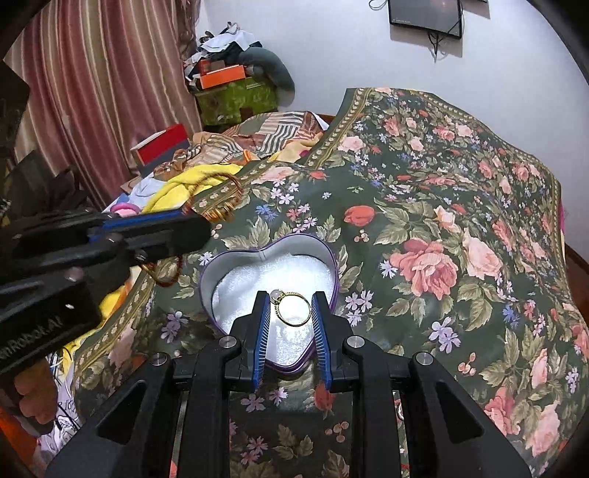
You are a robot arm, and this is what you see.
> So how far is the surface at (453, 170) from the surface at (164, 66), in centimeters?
approx 179 cm
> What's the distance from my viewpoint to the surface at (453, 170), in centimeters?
Looks like 36 cm.
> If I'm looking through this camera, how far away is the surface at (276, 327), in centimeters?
Close to 13 cm.
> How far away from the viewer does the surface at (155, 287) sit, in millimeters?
Estimated at 196 mm.
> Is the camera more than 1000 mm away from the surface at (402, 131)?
no
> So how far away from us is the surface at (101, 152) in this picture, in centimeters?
It's about 103 cm away.
